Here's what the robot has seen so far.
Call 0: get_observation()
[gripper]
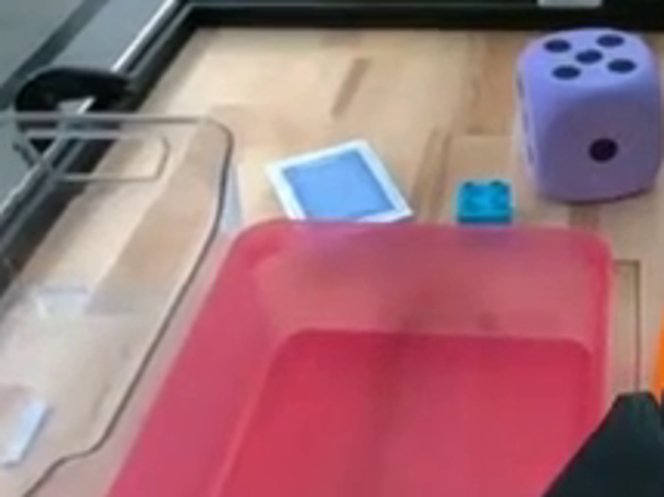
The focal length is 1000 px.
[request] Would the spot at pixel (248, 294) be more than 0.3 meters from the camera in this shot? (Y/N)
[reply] Y
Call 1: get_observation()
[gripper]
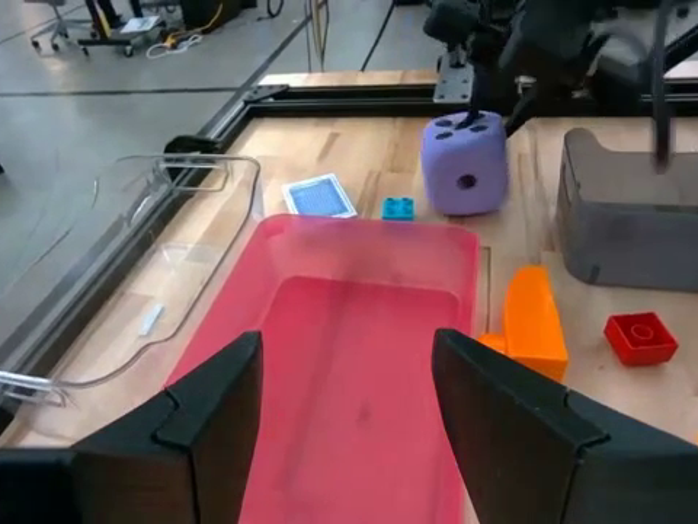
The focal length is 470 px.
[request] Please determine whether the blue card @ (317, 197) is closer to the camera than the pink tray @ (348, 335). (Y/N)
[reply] N
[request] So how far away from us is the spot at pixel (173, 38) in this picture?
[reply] 4.057 meters
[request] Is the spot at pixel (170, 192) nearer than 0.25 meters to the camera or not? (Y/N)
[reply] N
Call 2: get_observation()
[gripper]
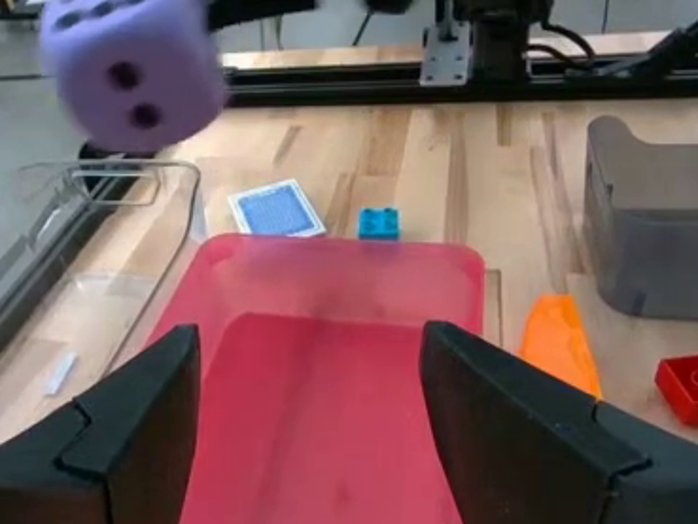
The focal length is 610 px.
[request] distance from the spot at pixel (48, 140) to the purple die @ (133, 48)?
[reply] 2.729 meters
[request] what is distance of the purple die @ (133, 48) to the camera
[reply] 0.282 meters
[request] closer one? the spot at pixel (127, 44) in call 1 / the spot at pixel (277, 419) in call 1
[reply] the spot at pixel (277, 419) in call 1
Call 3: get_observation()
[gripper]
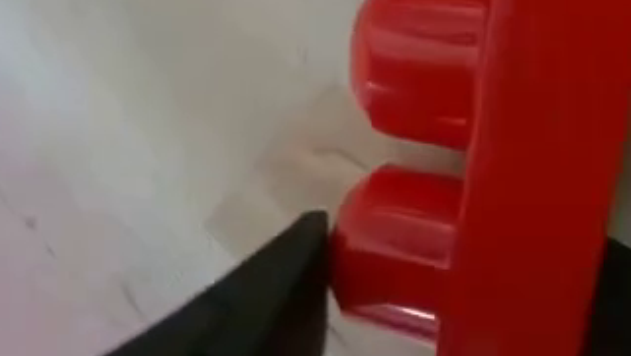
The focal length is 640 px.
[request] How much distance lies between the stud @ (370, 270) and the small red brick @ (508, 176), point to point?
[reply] 0.026 meters
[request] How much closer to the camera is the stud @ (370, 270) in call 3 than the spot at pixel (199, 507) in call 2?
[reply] 0.246 meters
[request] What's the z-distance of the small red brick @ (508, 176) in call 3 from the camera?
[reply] 0.075 meters
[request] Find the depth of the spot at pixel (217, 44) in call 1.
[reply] 3.850 meters
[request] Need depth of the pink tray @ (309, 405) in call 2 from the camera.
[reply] 0.387 meters
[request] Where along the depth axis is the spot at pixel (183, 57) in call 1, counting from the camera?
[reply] 3.698 meters
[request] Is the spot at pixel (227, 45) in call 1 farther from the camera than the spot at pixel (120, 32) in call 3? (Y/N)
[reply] Y
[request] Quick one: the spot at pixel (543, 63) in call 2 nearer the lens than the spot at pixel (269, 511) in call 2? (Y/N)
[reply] N
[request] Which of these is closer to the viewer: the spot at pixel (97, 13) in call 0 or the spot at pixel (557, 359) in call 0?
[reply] the spot at pixel (557, 359) in call 0
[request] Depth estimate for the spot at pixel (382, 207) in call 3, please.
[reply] 0.092 meters
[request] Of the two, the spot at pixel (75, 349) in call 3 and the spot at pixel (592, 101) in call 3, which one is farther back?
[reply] the spot at pixel (75, 349) in call 3
